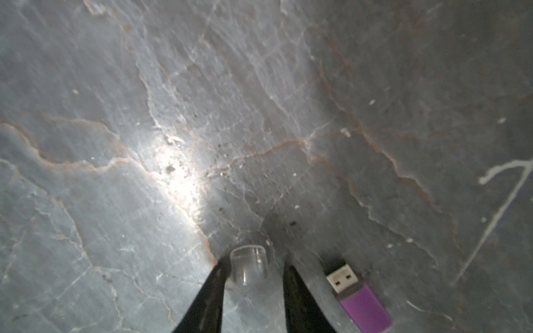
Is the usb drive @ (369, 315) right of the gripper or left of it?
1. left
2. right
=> 2
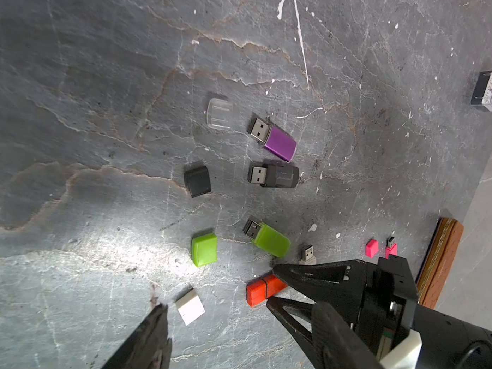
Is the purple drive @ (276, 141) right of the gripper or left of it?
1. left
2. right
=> 2
